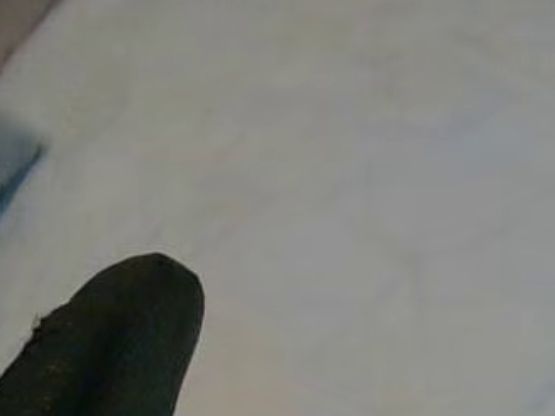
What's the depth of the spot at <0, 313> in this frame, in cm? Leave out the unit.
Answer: 46
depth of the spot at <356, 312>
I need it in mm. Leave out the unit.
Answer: 383
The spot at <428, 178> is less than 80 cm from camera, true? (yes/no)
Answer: Yes
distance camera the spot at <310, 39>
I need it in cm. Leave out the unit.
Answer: 69
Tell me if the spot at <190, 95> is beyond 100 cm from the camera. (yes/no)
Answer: No
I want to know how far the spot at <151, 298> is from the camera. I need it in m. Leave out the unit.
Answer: 0.09
